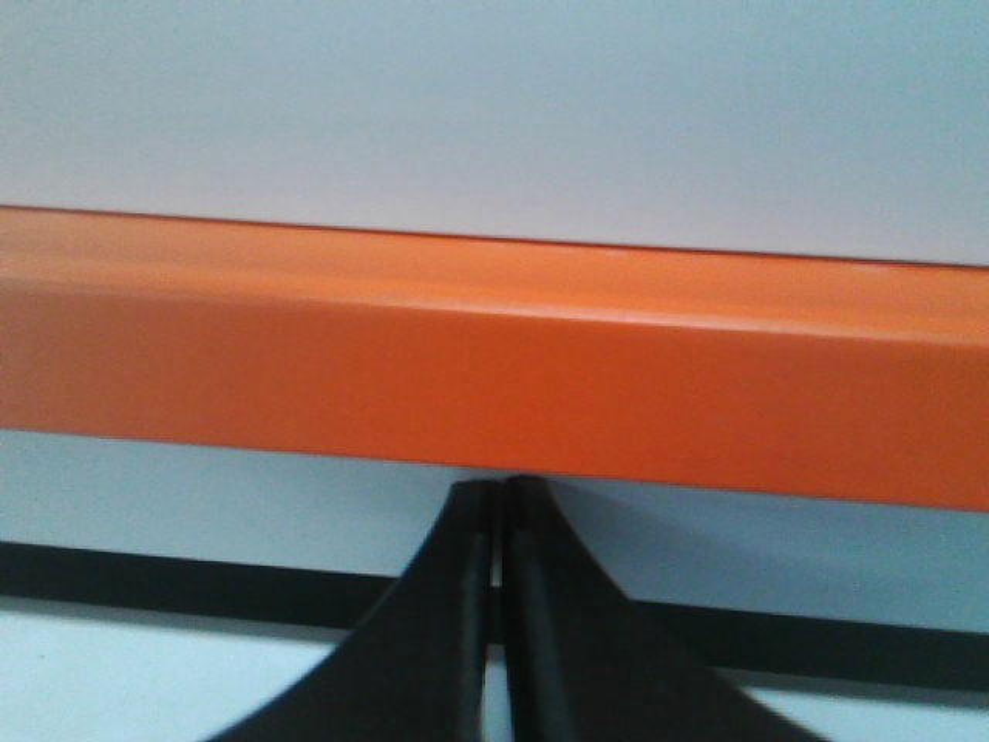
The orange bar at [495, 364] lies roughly 1.7 in from the fingertips.
